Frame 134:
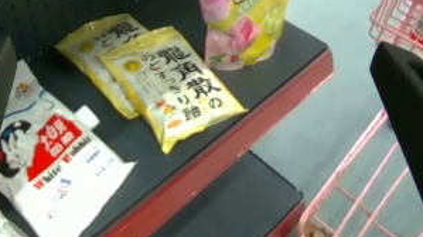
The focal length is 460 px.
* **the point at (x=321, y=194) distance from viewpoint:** 39 inches
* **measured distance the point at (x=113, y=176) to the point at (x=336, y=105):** 36 inches
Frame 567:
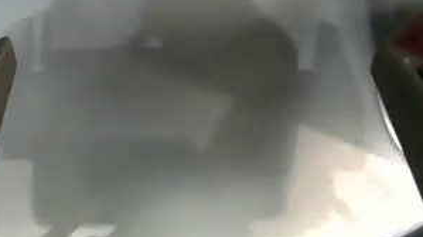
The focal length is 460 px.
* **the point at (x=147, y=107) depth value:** 6 inches
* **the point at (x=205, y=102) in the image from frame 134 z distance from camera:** 25 inches
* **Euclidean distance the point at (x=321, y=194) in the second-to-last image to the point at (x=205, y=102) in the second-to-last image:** 18 inches
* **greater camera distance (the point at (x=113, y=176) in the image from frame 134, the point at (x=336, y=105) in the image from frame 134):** The point at (x=336, y=105) in the image from frame 134
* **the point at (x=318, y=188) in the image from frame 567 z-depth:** 6 inches
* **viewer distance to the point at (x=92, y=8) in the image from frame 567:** 6 inches
